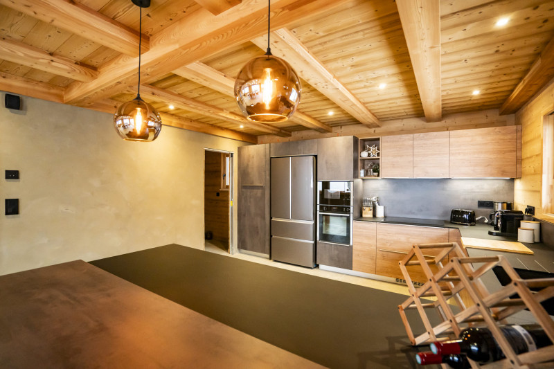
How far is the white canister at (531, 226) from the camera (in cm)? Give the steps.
Endpoints: (534, 220), (534, 241)
Actual size ≈ 19.9 cm
Size in pixels = 241 - 220 = 21 px
Focal length ≈ 260 px
Distance from the camera = focal length × actual size / size in pixels = 260 × 19.9 / 21 = 246.4 cm
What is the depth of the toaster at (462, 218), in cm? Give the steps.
Endpoints: (450, 216), (475, 218)
Actual size ≈ 35.2 cm
Size in pixels = √((475 - 450)² + (218 - 216)²) = 25 px
Distance from the camera = focal length × actual size / size in pixels = 260 × 35.2 / 25 = 366.1 cm
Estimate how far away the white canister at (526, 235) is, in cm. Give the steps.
Endpoints: (517, 235), (534, 235)
Actual size ≈ 15.7 cm
Size in pixels = 534 - 517 = 17 px
Distance from the camera = focal length × actual size / size in pixels = 260 × 15.7 / 17 = 240.1 cm
